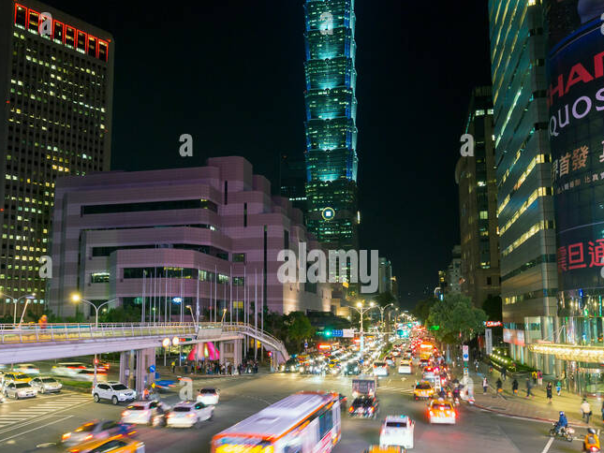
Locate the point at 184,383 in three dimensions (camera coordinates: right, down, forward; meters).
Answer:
(-10.52, 14.34, 41.43)

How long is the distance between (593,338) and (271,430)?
1562 inches

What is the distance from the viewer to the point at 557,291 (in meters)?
52.4

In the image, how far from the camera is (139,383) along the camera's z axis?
4217 centimetres

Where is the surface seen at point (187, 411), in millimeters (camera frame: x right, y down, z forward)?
(-7156, 11800, 28739)

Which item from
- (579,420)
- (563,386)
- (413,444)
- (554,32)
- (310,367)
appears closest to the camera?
(413,444)

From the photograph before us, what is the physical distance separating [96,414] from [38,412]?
4.70 m

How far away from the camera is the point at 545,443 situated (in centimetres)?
2399

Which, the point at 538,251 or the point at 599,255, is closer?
the point at 599,255

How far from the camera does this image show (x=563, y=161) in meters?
50.7

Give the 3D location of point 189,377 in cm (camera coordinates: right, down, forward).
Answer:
(-1322, 1827, 5480)

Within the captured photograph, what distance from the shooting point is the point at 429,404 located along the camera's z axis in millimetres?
32637

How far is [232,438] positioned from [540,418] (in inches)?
991

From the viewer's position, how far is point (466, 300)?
2684 inches

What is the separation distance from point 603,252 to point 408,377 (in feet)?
85.4

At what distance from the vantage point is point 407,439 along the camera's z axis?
72.7 ft

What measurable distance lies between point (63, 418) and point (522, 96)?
67616 mm

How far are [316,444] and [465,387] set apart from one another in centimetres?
2282

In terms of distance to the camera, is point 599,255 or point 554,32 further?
point 554,32

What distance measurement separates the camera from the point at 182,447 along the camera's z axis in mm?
23991

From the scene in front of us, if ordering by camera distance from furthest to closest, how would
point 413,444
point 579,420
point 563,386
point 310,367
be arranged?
1. point 310,367
2. point 563,386
3. point 579,420
4. point 413,444

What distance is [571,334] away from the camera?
4583cm
